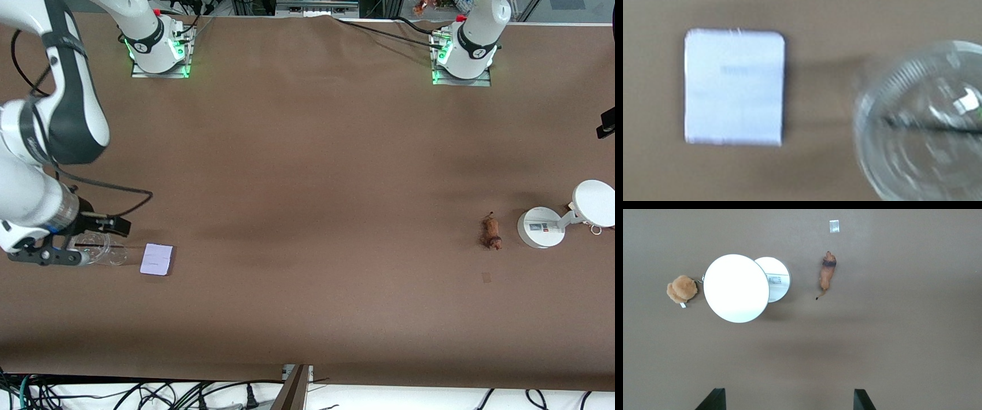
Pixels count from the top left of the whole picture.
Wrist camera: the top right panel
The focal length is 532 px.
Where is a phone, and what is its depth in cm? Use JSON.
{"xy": [734, 87], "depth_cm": 41.3}
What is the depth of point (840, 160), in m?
0.43
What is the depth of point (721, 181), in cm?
42.9
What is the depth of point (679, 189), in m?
0.43
